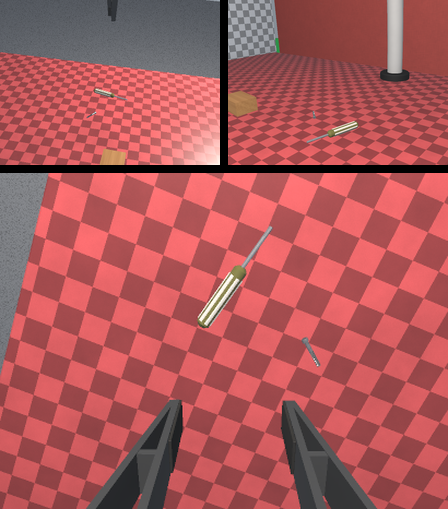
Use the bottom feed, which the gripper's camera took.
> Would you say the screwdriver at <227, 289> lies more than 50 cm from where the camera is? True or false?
false
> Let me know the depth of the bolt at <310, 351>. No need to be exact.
~36 cm
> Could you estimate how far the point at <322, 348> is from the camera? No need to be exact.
~36 cm
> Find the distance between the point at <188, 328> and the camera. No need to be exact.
~36 cm
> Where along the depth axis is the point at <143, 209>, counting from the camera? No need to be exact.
~33 cm
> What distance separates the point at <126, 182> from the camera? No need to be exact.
~33 cm
